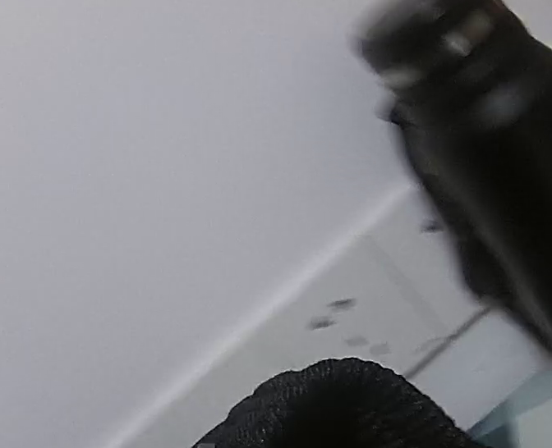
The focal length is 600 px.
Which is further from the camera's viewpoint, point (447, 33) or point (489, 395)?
point (489, 395)

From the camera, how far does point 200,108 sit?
1.044 ft

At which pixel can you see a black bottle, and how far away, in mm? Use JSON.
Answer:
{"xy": [530, 171], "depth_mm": 252}

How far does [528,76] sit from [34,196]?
0.828 ft

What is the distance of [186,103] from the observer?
12.45 inches

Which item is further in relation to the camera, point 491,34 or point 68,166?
point 68,166

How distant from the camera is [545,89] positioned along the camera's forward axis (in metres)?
0.241

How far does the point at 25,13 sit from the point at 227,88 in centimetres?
11.5

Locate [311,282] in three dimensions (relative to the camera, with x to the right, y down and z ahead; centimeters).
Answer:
(2.0, 3.3, 34.5)

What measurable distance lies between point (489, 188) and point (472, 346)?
0.138 meters

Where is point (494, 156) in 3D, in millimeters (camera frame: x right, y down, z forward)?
(94, -31, 253)

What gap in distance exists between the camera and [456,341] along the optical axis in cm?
36.2

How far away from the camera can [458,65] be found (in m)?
0.241

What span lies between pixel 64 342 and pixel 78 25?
0.587 feet

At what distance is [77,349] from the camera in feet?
1.117

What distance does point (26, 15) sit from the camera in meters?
0.291

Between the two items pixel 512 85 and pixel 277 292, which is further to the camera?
pixel 277 292

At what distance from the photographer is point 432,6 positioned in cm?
23.4
